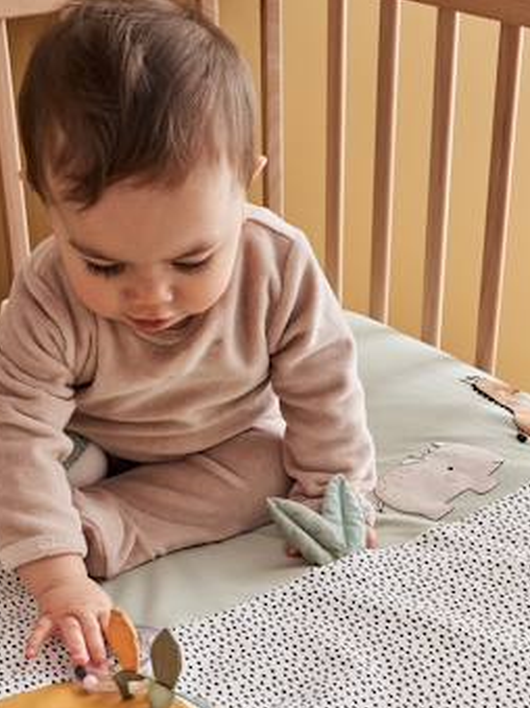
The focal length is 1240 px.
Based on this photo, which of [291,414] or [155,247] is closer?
[155,247]

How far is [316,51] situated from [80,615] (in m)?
1.06

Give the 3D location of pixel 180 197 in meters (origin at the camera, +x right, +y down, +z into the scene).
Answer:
(-0.06, -0.11, 0.89)

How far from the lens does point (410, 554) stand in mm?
1056

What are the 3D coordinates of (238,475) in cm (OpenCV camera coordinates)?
(-2, 11, 113)

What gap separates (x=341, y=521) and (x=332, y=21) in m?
0.78

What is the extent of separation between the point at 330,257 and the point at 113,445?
64 centimetres

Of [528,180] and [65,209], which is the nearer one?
[65,209]

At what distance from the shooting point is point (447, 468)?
1.19m

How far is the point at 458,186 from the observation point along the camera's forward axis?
197cm

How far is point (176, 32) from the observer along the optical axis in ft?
2.97

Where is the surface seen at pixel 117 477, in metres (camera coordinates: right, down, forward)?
(-0.14, 0.11, 1.15)

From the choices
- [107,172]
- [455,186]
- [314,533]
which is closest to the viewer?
[107,172]

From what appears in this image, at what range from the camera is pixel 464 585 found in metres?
1.01

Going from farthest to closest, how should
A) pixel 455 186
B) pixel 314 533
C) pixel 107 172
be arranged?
1. pixel 455 186
2. pixel 314 533
3. pixel 107 172

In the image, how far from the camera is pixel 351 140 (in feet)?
6.05

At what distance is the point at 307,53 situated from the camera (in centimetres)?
177

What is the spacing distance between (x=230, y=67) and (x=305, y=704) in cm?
46

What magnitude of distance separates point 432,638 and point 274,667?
5.0 inches

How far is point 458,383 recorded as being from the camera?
1.37 m

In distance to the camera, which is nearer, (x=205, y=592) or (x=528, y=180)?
(x=205, y=592)

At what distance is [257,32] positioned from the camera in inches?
67.6

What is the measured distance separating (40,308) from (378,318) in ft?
2.41
